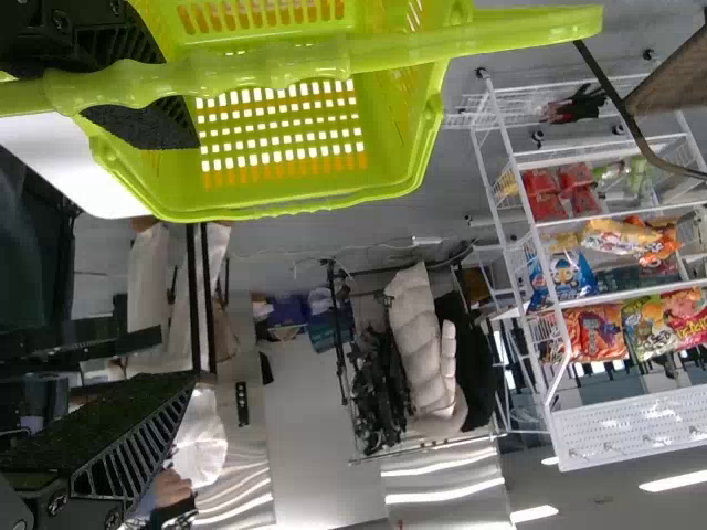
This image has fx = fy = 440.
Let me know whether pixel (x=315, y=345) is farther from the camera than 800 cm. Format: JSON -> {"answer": false}
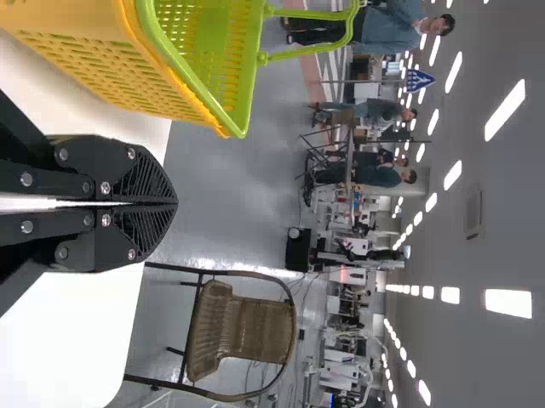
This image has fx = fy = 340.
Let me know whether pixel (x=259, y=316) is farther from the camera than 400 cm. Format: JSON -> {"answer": false}
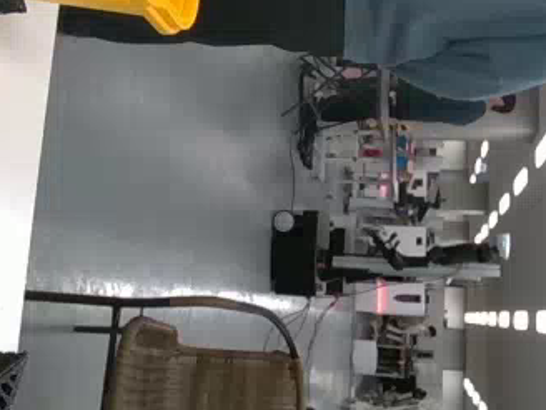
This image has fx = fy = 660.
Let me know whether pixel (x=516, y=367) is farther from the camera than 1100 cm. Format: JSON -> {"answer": false}
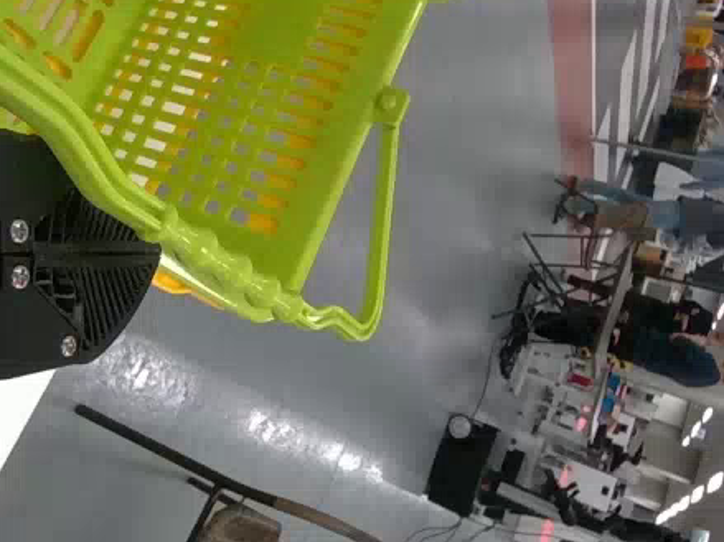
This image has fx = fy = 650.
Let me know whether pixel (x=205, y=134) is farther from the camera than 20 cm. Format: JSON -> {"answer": true}
